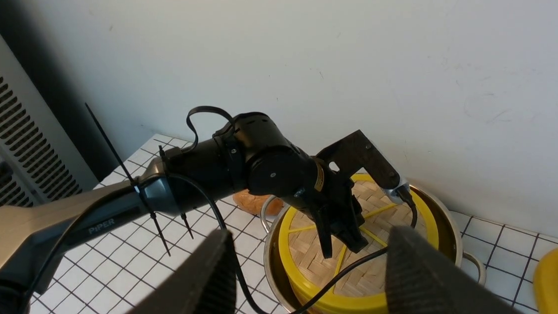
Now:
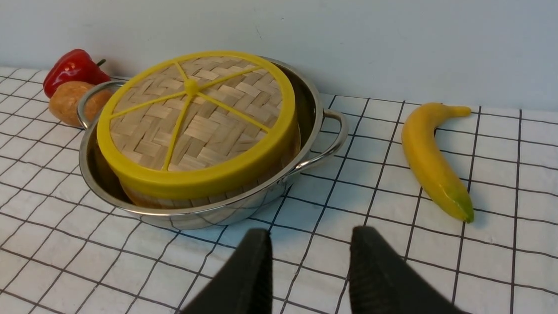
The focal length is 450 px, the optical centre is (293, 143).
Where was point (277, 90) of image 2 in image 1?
[423, 227]
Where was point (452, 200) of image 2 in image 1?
out of view
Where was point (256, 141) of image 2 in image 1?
hidden
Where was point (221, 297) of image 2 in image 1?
on the gripper
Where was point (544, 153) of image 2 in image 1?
out of view
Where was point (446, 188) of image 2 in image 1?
out of view
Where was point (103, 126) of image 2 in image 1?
[283, 239]
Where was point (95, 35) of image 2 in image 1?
hidden
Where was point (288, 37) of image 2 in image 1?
[433, 166]
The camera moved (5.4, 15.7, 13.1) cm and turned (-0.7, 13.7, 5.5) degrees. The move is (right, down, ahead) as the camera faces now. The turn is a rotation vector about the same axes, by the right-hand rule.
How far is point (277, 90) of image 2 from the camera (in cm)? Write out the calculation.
In image 1: (423, 227)
Lens distortion: small
Without the rotation = (423, 227) rotated by (0.7, -13.7, -5.5) degrees = (319, 211)
Shift in y = 211 - 90 = 121 px
Pixels from centre = 211 - 143 = 68 px
Depth = (focal length * move down - pixels from centre * move ahead) / shift = (450 * 15.7 - 68 * 13.1) / 121 = (7065 - 890.8) / 121 = 6174.2 / 121 = 51.0 cm
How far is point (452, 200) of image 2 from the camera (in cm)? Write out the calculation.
In image 1: out of view, so can't triangulate
Depth ~ 45.4 cm
